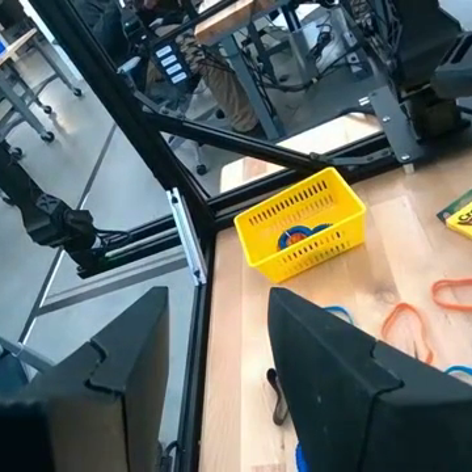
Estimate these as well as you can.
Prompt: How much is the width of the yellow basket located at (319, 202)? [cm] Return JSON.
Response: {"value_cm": 15.6}

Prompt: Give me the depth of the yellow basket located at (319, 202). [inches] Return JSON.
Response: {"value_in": 23.4}

